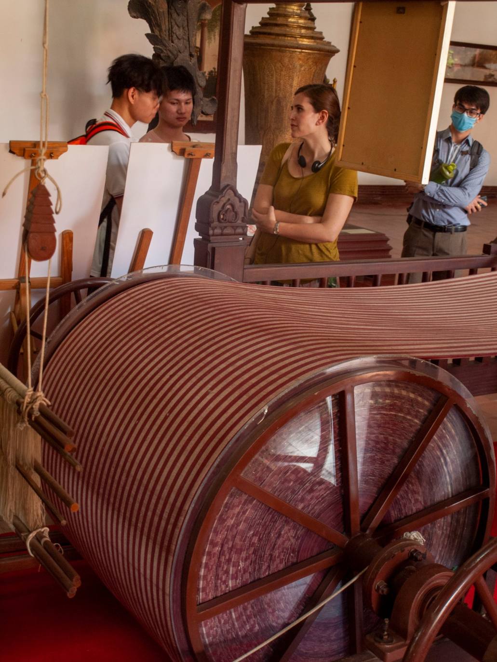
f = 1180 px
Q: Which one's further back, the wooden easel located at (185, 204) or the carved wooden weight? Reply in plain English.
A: Measured from the camera, the farther of the wooden easel located at (185, 204) and the carved wooden weight is the wooden easel.
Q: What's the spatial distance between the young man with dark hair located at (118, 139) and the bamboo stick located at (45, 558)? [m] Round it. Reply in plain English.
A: Straight-line distance, the young man with dark hair located at (118, 139) to the bamboo stick located at (45, 558): 2.0 meters.
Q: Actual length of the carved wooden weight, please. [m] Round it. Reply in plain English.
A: In real life, the carved wooden weight is about 0.2 meters long.
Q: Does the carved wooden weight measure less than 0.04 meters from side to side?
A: no
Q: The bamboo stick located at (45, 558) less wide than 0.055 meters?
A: yes
